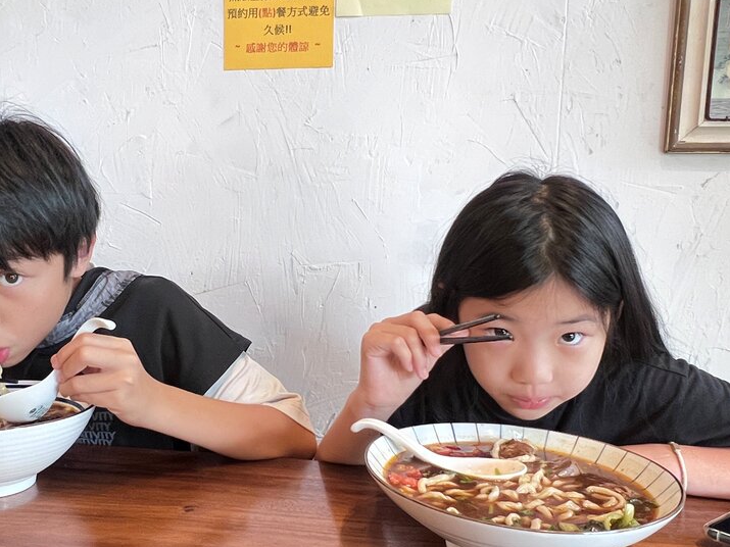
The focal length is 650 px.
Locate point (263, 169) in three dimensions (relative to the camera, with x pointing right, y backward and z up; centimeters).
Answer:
(-27, -169, 27)

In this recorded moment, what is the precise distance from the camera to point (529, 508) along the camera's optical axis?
77 centimetres

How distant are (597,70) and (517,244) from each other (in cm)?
76

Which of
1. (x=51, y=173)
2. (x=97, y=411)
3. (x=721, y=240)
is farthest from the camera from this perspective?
(x=721, y=240)

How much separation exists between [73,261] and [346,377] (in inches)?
31.8

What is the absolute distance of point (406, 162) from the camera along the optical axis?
166 centimetres

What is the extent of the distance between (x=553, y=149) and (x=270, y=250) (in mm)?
752

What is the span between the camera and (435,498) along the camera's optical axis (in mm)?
786

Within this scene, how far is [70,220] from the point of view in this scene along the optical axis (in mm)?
1123

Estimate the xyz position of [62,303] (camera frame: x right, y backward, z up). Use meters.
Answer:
(-0.55, -1.13, -0.05)

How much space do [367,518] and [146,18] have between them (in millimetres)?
1427

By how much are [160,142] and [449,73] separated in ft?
2.54

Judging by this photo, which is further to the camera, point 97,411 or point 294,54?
point 294,54

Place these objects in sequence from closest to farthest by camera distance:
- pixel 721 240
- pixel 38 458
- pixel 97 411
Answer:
1. pixel 38 458
2. pixel 97 411
3. pixel 721 240

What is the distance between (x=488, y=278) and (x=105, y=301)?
2.57 ft

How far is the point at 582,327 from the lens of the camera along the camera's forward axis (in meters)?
1.04

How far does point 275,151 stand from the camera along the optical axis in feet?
5.54

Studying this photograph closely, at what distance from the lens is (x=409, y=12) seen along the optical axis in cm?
162

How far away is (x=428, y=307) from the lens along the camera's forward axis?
1253 millimetres

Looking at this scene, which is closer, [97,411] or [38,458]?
[38,458]

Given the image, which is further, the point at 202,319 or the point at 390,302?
the point at 390,302

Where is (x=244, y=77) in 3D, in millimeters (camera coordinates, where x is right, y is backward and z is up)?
(-317, -1676, 511)

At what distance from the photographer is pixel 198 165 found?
67.4 inches
